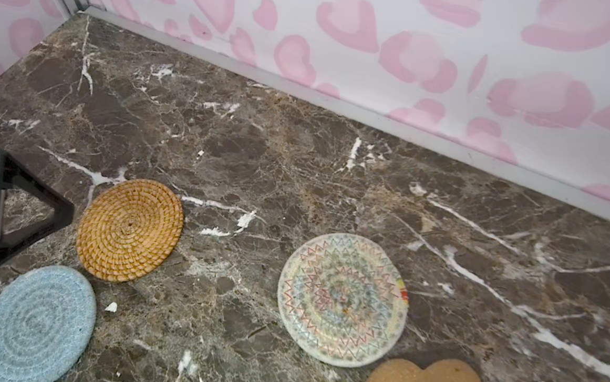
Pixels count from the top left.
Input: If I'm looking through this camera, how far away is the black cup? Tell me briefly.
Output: I can't see the black cup here.
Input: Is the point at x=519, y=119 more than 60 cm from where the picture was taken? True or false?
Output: False
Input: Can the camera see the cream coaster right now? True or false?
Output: True
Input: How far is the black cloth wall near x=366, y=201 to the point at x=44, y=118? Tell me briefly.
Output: This image doesn't seem to have a black cloth wall in it.
